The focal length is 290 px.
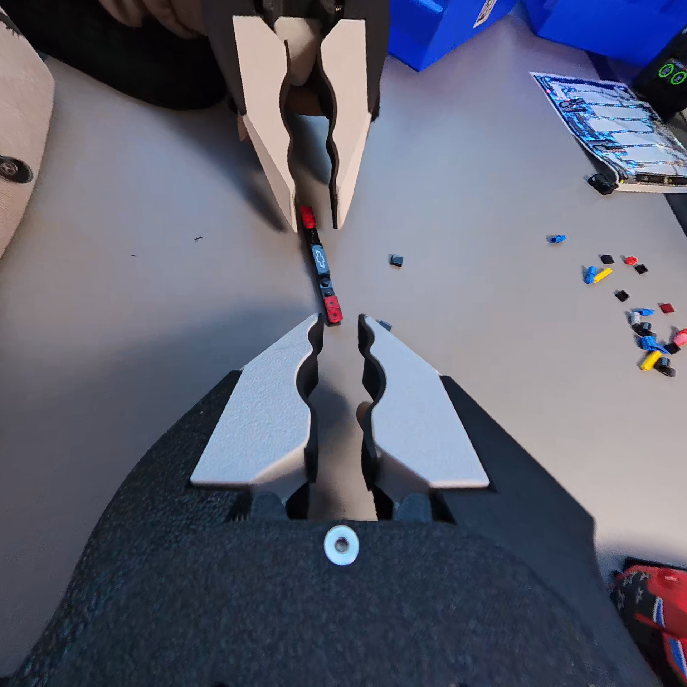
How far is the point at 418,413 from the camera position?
0.262 ft

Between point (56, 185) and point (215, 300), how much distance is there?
128 mm

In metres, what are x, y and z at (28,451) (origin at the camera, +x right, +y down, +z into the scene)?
(-0.142, 0.049, 0.130)

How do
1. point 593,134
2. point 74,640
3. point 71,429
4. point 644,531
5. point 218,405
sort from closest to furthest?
point 74,640 → point 218,405 → point 71,429 → point 644,531 → point 593,134

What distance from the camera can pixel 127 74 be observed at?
21.1cm

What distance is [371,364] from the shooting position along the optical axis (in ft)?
0.338

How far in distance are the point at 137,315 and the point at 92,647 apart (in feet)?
0.517

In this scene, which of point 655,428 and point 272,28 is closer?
point 272,28

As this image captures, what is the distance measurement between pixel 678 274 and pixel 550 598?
36.2 centimetres

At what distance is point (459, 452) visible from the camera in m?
0.070

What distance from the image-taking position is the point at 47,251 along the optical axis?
0.543 feet

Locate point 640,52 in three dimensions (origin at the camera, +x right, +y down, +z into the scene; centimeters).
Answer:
(42.4, -41.5, 41.1)

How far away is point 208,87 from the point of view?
226mm

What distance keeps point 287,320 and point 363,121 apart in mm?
123

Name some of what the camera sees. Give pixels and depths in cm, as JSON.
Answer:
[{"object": "printed instruction booklet", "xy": [617, 134], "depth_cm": 32.7}]

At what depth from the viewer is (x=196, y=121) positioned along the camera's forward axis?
224 mm

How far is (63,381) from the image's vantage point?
143mm

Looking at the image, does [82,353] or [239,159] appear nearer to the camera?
[82,353]
